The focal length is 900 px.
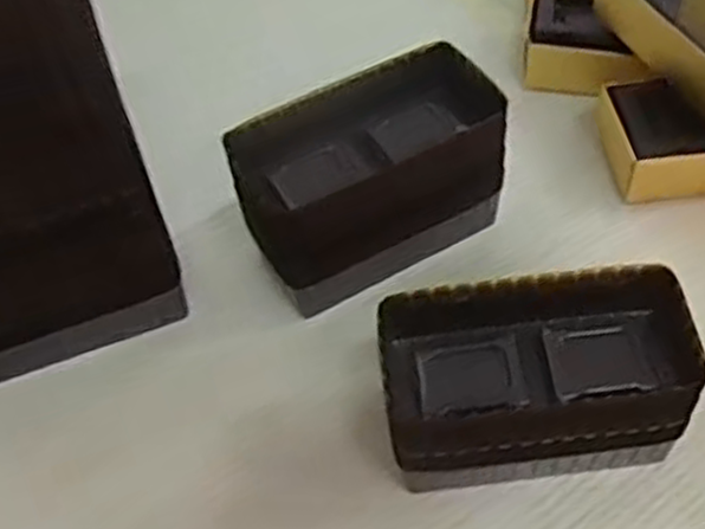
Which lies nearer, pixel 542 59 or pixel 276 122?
pixel 276 122

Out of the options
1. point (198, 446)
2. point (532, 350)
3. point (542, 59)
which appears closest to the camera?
point (532, 350)

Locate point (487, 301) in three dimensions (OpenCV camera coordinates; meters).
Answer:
(0.052, 0.014, 0.341)

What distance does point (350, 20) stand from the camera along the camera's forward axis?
54.4 cm

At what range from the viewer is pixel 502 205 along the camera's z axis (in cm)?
43.4

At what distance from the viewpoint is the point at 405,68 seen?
1.328 ft

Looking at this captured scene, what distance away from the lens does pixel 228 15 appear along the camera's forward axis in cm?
56.0

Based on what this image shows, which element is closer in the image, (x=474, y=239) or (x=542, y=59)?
(x=474, y=239)

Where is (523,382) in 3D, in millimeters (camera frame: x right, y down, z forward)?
(64, 45, 334)

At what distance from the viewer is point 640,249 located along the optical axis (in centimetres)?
42.7

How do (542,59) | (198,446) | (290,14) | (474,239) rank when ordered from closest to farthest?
1. (198,446)
2. (474,239)
3. (542,59)
4. (290,14)

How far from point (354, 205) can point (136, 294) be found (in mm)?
102

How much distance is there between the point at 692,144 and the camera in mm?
423

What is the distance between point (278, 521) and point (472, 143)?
184mm

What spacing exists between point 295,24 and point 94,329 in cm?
23.7

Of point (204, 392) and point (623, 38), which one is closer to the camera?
point (204, 392)

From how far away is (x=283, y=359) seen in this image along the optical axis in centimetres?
41.0

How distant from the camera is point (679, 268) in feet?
1.374

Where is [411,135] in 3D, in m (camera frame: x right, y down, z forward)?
(0.026, -0.057, 0.403)

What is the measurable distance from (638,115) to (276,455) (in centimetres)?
23.6

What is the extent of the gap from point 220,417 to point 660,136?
24.4 cm

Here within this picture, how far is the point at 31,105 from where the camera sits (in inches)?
13.16

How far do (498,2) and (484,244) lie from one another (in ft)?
0.609
